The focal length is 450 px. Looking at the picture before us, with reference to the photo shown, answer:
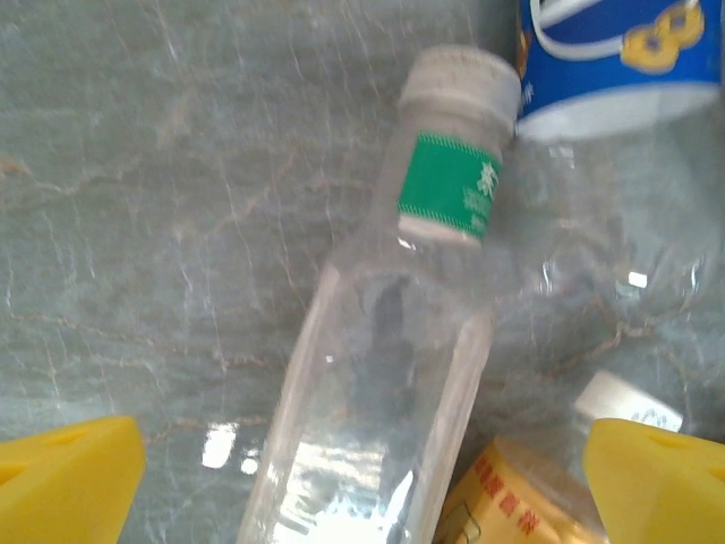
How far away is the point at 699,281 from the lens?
187 millimetres

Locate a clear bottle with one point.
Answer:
(380,341)

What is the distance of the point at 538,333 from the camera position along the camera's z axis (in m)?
0.190

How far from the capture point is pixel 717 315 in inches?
7.42

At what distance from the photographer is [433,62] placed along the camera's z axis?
5.76 inches

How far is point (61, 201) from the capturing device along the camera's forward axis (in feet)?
0.617

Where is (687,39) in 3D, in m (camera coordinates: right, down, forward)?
(0.091, -0.065, 0.122)

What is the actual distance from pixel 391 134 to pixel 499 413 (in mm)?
127

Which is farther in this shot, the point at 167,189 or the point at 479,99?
the point at 167,189

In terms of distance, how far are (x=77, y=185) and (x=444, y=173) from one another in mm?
154

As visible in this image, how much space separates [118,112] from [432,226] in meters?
0.141

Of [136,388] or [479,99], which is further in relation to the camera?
[136,388]

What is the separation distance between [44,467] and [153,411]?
13.6 cm

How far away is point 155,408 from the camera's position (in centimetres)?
19.4

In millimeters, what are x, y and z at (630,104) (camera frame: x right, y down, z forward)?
(81, -50, 131)

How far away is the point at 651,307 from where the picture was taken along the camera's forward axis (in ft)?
0.618

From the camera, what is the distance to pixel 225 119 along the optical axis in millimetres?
185

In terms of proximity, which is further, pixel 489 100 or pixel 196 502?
pixel 196 502
